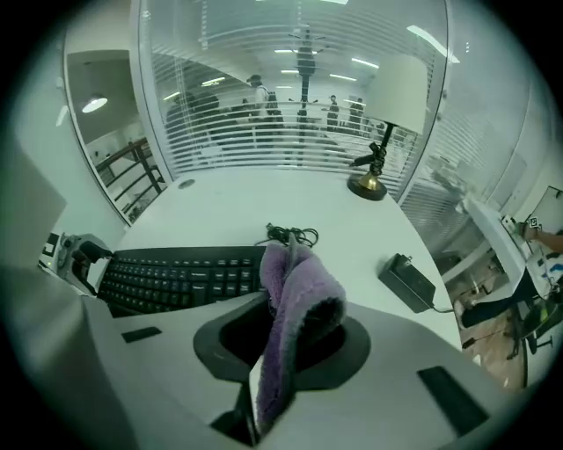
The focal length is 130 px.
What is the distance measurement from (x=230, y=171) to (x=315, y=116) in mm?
355

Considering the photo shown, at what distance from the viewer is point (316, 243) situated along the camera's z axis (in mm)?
242

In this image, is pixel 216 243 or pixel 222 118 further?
pixel 222 118

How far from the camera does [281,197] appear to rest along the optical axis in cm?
34.4

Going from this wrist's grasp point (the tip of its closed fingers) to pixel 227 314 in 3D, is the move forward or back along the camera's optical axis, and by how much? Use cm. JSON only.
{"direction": "back", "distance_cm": 4.4}

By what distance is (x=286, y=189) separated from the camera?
37.2 centimetres

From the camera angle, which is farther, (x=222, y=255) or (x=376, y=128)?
(x=376, y=128)

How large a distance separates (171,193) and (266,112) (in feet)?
1.376

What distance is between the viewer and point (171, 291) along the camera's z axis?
0.150m

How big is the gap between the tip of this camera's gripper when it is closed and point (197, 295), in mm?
127

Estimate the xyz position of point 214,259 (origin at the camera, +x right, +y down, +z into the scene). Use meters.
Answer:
(-0.108, 0.053, 0.189)

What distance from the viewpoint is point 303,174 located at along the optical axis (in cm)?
44.2

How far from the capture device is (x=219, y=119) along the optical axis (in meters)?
0.364

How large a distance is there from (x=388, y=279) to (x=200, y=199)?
0.475 metres

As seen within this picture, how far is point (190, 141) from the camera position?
0.407m

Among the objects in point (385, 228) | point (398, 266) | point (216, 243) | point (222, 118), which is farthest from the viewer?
point (222, 118)

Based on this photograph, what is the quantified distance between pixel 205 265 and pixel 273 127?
0.448 meters

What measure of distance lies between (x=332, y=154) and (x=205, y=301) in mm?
526

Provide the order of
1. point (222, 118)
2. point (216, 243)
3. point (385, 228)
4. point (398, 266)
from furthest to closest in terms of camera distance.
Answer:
1. point (222, 118)
2. point (385, 228)
3. point (216, 243)
4. point (398, 266)

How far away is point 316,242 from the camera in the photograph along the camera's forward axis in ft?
0.746

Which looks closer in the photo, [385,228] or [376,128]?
[385,228]

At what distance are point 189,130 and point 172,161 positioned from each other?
174mm

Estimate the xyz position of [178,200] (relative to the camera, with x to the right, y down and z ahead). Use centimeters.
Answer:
(-32.3, -7.6, 34.2)

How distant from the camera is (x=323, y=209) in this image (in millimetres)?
311

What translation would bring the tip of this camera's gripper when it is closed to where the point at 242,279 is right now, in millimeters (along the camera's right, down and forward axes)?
(-50, 22, 65)

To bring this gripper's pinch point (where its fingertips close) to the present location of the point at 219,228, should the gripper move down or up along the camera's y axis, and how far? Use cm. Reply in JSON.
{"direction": "up", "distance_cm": 4.7}

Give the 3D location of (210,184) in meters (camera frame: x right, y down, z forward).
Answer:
(-0.245, -0.139, 0.404)
